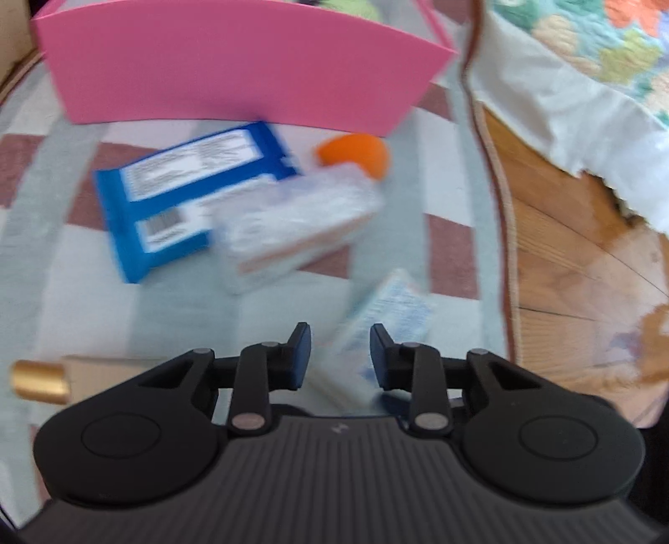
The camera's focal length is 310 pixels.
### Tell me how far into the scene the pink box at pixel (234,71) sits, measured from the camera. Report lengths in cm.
Its depth is about 16.8 cm.

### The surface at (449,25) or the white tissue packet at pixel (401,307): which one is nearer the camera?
Going with the white tissue packet at pixel (401,307).

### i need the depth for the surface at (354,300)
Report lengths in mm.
Roughly 205 mm.

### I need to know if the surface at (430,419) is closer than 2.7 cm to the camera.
no

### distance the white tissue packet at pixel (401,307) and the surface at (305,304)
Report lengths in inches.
I get 2.3 in.

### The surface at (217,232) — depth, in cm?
About 13.3 cm from the camera.

